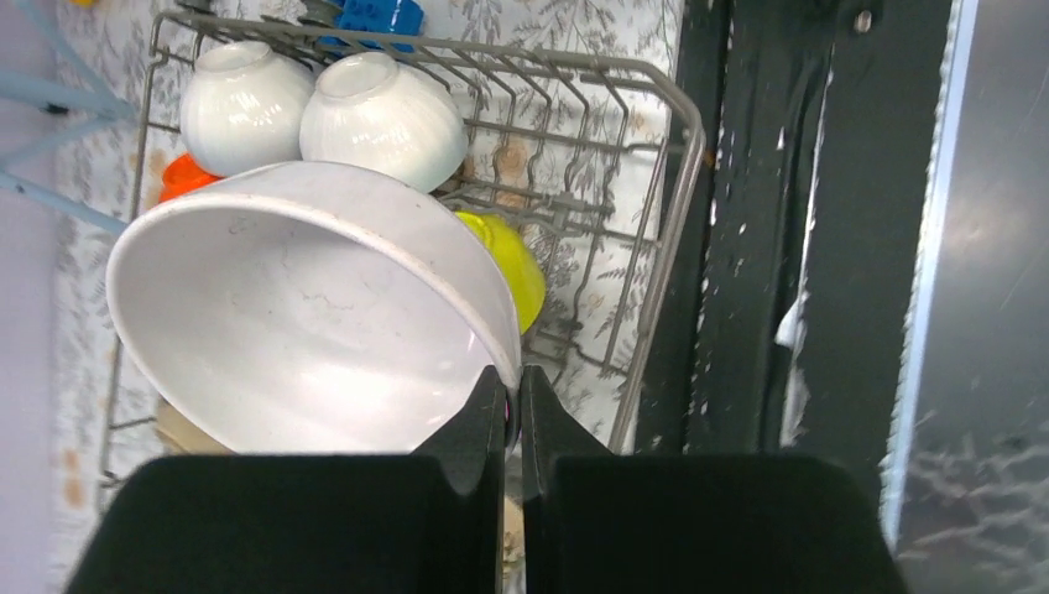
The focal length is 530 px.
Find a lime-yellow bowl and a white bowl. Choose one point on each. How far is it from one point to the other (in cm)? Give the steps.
Lime-yellow bowl: at (507, 248), depth ≈ 33.5 cm
White bowl: at (311, 302), depth ≈ 17.9 cm
Gap across the image ≈ 7.0 cm
Depth gap = 33.5 - 17.9 = 15.6 cm
Distance = √(gap across the image² + depth gap²) = √(7.0² + 15.6²) = 17.1 cm
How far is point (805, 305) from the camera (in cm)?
33.3
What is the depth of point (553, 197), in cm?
38.1
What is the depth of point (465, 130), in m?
0.378
